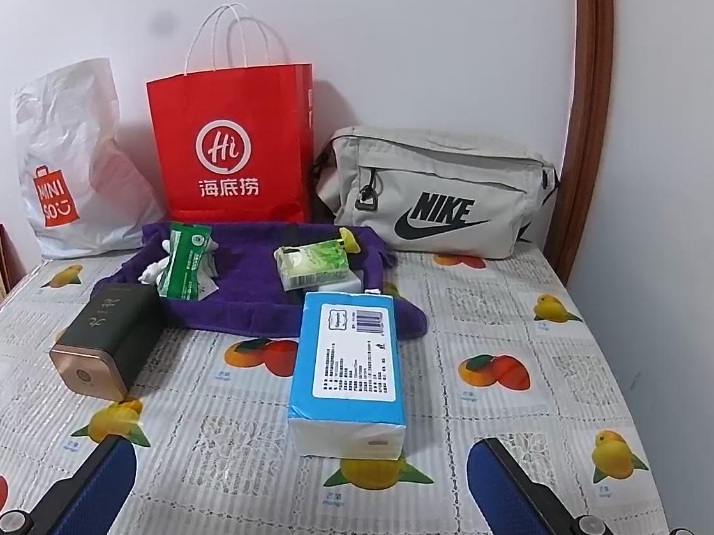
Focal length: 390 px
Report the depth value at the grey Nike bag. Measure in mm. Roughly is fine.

516

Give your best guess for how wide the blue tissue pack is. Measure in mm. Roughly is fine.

86

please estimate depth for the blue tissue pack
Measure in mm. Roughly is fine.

285

